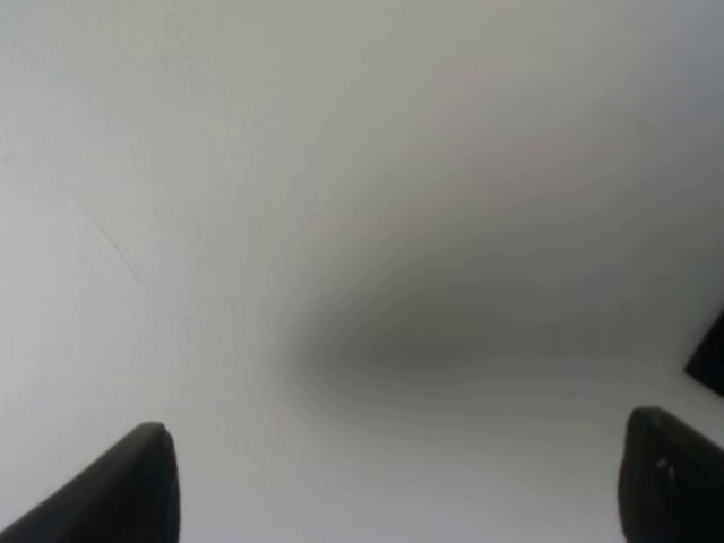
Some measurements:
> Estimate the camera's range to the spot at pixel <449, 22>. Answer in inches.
5.8
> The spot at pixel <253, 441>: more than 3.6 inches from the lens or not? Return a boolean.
True
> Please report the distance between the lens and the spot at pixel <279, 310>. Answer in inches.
6.4
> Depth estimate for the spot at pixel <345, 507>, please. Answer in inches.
6.8
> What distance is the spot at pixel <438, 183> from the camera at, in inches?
6.1
